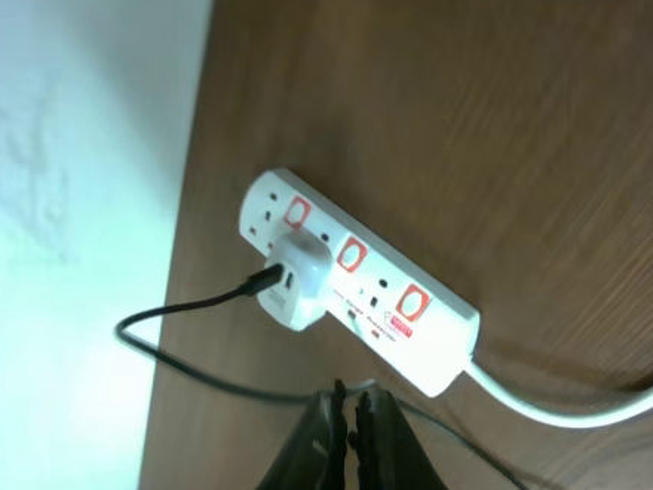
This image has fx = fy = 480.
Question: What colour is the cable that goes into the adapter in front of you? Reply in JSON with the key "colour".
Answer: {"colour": "black"}

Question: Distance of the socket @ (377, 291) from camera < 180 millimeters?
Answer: nope

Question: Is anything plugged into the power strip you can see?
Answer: Yes, a white adapter is plugged into it.

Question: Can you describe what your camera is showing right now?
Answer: A white power strip with a white adapter and a black cable plugged into it lies on a brown wood-grain surface, with my dark gripper tips at the bottom of the view.

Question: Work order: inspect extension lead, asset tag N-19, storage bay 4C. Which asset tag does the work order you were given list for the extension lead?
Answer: Asset tag N-19

